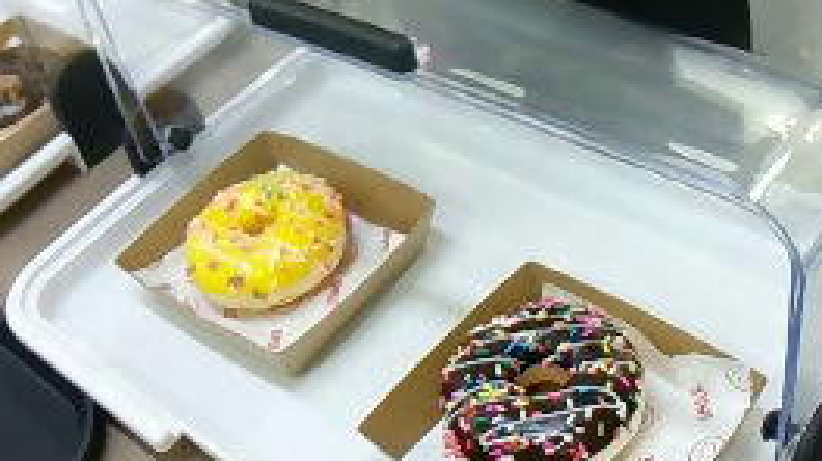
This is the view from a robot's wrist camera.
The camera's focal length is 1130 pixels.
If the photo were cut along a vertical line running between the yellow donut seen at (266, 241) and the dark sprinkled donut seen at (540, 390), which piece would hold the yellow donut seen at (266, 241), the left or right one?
Left.
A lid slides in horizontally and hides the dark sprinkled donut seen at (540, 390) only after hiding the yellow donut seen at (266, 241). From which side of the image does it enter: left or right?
Left.
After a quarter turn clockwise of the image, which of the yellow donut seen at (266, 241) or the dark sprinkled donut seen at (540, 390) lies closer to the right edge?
The yellow donut.
